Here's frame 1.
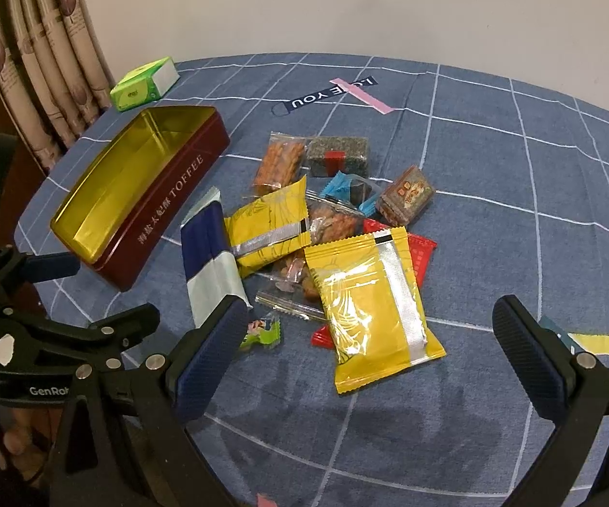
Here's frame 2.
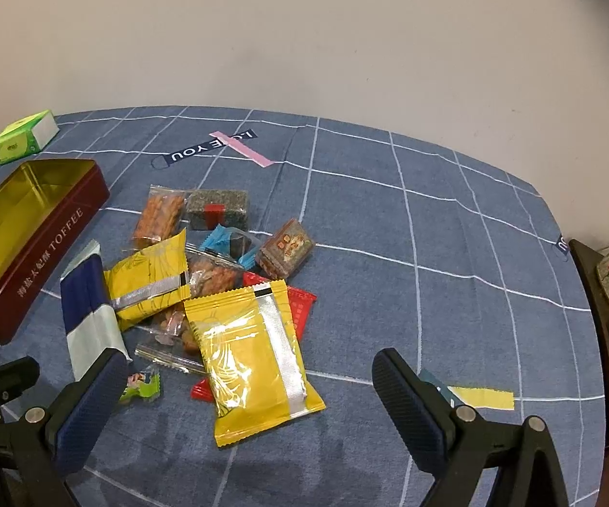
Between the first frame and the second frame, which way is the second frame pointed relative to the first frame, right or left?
Right
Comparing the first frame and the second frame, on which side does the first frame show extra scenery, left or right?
Left
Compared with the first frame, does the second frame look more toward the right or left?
Right
